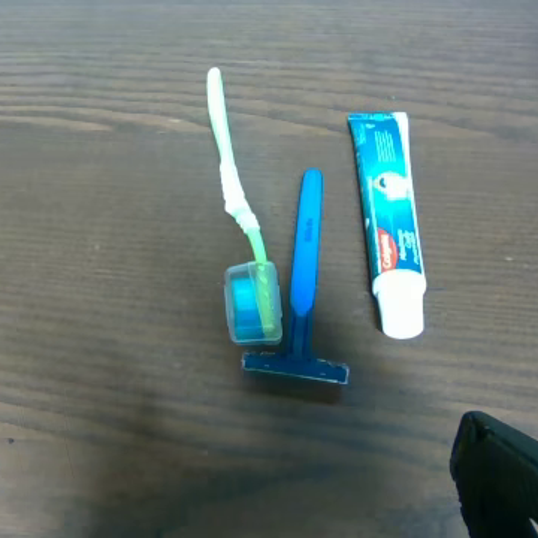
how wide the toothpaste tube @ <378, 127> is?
2.1 centimeters.

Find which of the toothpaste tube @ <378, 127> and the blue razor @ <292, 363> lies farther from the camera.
The toothpaste tube.

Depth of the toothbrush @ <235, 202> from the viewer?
25.1 centimeters.

